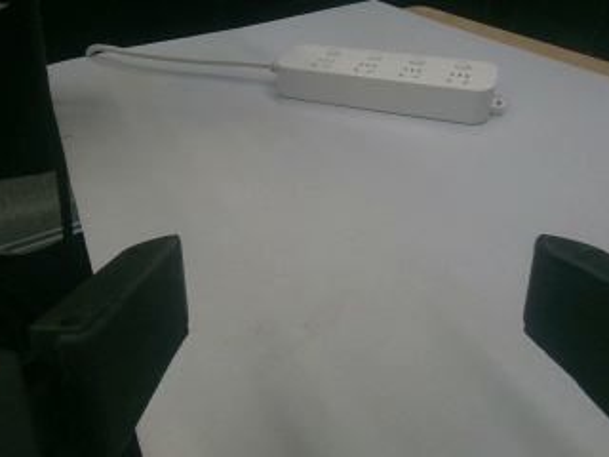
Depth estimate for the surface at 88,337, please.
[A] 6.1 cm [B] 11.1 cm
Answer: [A]
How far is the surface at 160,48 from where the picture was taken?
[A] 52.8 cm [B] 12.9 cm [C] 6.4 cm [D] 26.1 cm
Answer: [A]
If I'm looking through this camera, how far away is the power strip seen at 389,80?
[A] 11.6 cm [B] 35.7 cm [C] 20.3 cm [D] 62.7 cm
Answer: [B]
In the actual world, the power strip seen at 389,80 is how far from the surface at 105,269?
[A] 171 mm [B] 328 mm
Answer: [B]
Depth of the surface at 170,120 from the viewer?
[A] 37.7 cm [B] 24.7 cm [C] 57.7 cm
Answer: [A]
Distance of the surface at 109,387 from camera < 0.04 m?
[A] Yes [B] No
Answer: [B]
